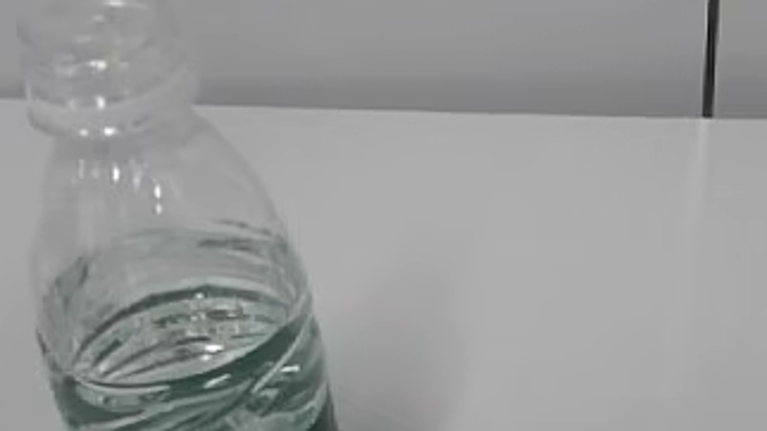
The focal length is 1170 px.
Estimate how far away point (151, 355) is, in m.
0.237
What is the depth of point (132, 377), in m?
0.238
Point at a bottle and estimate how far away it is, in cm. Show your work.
Pixel: (191, 372)
Endpoints: (45, 374), (314, 310)
Apparent size = sqrt((314 - 45)**2 + (374 - 310)**2) = 277 px
True size ~ 5.9 cm
Distance from the camera = focal length * true size / apparent size = 1170 * 5.9 / 277 = 24.9 cm
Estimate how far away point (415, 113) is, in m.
0.532
